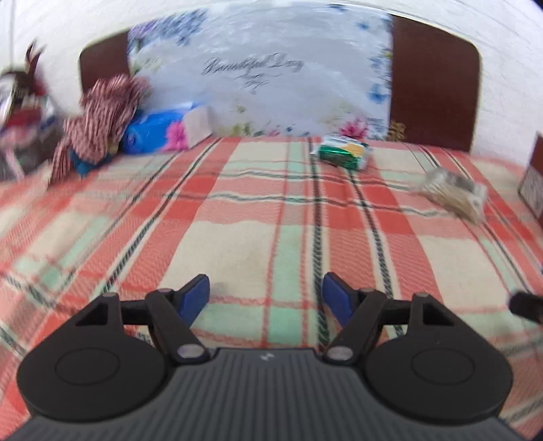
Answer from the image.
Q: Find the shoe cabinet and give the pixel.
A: I can't spot any shoe cabinet.
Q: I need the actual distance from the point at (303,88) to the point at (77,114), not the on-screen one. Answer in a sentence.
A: The estimated distance from the point at (77,114) to the point at (303,88) is 53.4 cm.
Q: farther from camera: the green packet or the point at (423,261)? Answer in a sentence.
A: Seen from the camera, of the green packet and the point at (423,261) the further one is the green packet.
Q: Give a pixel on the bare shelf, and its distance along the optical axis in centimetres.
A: I can't tell, because I don't see any bare shelf.
